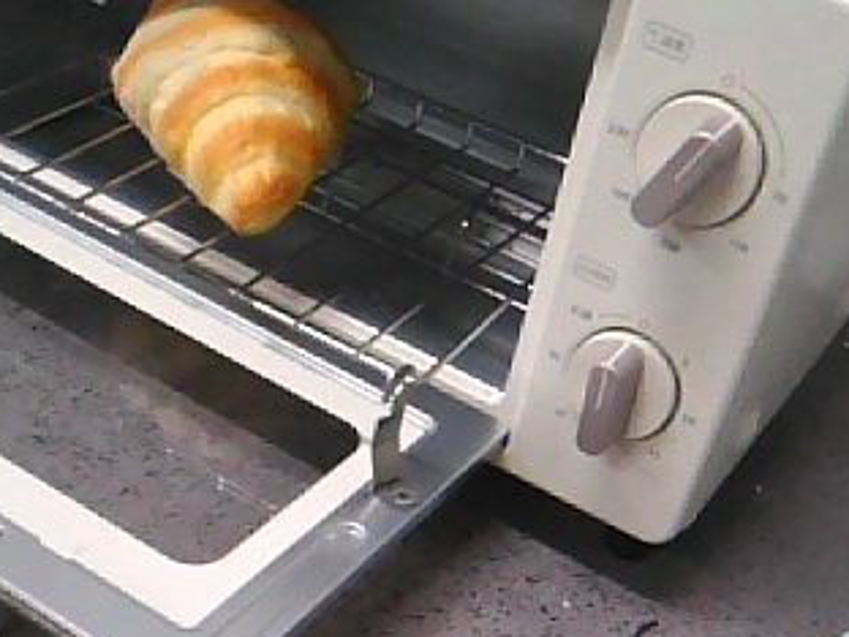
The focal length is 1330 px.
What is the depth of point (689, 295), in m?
0.38
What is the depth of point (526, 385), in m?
0.42
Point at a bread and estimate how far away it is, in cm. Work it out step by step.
Position in the image: (235, 85)
Opposite edges: (167, 160), (307, 20)
Apparent size = sqrt((307 - 167)**2 + (160 - 20)**2) = 198 px
Physical size ~ 7.0 cm
Depth = focal length * physical size / apparent size = 1330 * 7.0 / 198 = 47.0 cm
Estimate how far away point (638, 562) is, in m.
0.47
